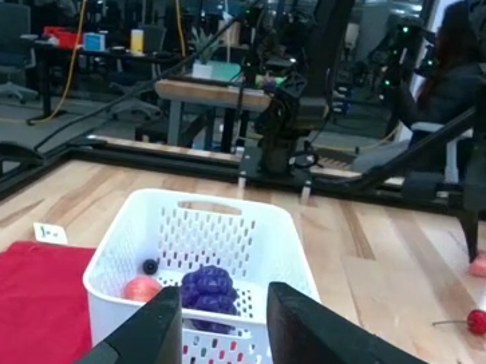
- Determine the axial distance between the fingertips and the basket at x=194, y=230.
- About 33.2cm.
- Is the arm lined up on the basket at x=194, y=230, give or take 4cm?
- No.
